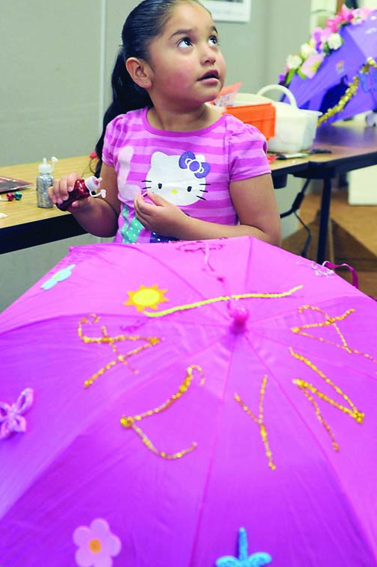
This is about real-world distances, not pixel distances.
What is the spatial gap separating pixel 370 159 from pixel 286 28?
5.55 feet

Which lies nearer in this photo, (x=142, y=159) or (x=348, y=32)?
(x=142, y=159)

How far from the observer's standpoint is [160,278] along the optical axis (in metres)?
1.09

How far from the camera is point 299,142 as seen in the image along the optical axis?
2.79m

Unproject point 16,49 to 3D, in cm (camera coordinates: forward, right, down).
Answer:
(288, -61, -83)

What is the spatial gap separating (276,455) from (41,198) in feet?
3.70

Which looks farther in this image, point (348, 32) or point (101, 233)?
point (348, 32)

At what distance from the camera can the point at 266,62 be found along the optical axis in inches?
172

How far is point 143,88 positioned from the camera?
1941 mm

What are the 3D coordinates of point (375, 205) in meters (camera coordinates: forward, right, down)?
(6.26, 1.43, -0.60)

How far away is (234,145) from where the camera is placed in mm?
1754

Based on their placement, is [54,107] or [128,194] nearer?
[128,194]

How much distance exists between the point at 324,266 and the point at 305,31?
138 inches

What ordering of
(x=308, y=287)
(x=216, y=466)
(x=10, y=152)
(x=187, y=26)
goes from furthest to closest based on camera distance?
(x=10, y=152), (x=187, y=26), (x=308, y=287), (x=216, y=466)

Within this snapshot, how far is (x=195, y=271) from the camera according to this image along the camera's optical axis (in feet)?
3.64

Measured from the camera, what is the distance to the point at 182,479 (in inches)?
34.9

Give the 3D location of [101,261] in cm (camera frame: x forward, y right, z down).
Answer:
(117, -12, -3)

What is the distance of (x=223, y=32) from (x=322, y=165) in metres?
1.57

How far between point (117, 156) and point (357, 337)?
36.5 inches

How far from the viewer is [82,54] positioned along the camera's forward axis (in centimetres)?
317

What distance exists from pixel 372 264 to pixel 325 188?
1.17 m

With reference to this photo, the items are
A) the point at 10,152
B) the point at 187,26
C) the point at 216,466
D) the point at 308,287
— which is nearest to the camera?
the point at 216,466

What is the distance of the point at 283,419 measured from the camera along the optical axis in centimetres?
94
